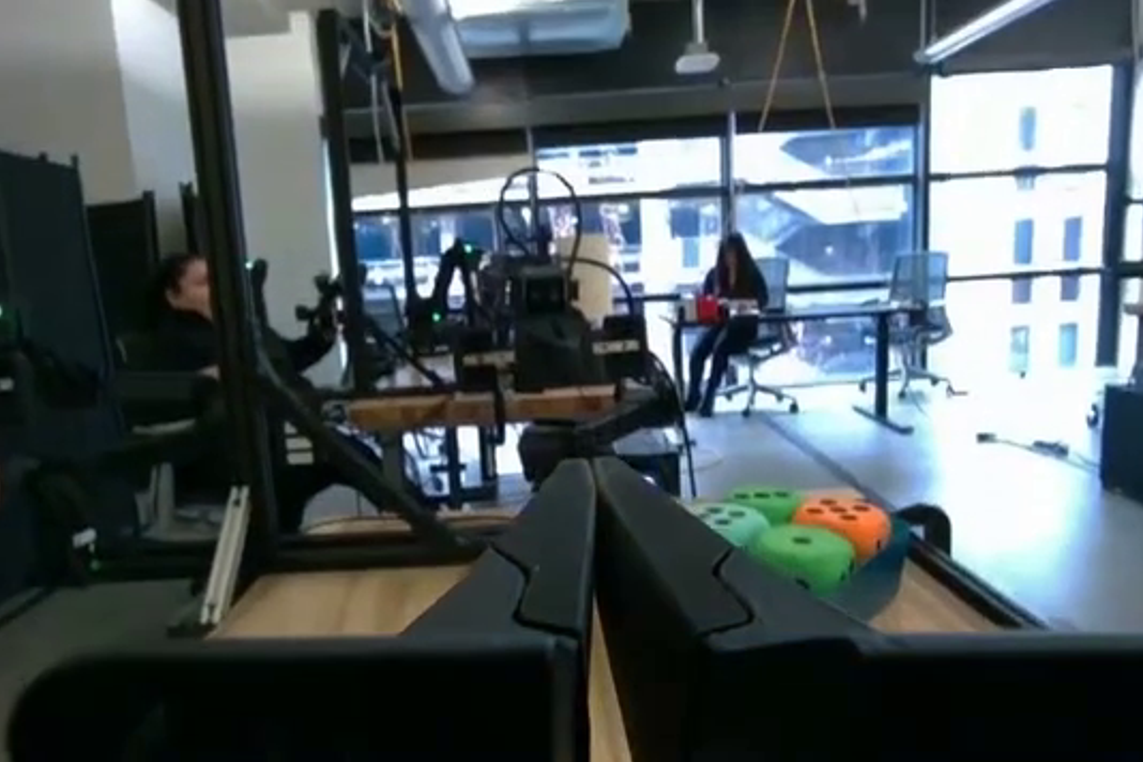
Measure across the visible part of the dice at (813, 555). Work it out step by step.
True span ≈ 8.1 cm
Edges: (764, 529), (851, 575)
Span in the image = √((851 − 764)² + (575 − 529)²) = 98 px
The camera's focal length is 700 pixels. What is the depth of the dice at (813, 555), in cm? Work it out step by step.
Distance = focal length × true span ÷ span in the image = 700 × 8.1 ÷ 98 = 57.9 cm
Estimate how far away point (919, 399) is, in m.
4.723
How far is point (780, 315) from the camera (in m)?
4.330
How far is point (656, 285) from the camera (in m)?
4.863
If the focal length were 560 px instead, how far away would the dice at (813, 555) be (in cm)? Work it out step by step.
Distance = focal length × true span ÷ span in the image = 560 × 8.1 ÷ 98 = 46.3 cm
